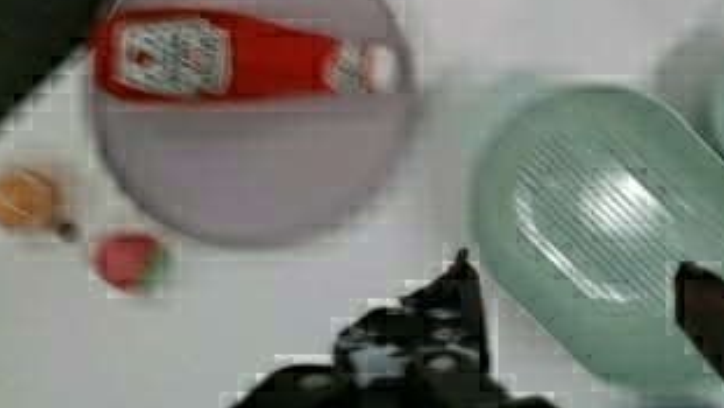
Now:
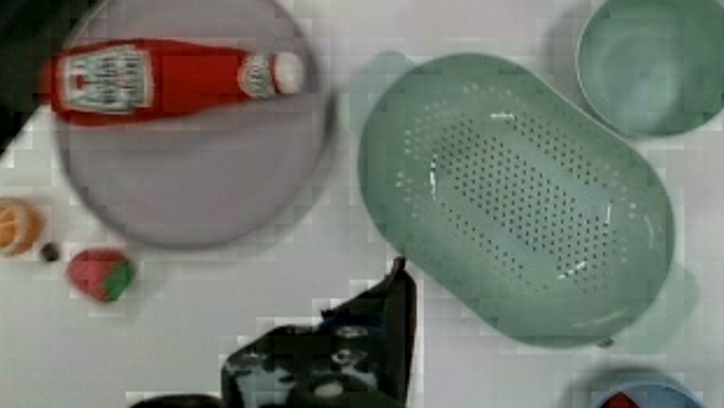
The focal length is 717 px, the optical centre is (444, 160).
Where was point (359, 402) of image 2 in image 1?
on the gripper
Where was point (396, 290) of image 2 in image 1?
on the gripper
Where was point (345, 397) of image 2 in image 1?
on the gripper
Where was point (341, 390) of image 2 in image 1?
on the gripper
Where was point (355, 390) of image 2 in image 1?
on the gripper
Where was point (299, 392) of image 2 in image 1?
on the gripper
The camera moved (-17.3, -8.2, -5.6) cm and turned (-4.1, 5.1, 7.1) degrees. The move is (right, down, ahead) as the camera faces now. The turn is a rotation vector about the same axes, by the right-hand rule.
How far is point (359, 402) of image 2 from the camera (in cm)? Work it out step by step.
Same point in image 1: it moves with the camera, so can't triangulate
Estimated depth ≈ 9.8 cm
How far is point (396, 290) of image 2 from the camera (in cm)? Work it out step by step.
Same point in image 1: it moves with the camera, so can't triangulate
Estimated depth ≈ 14.2 cm
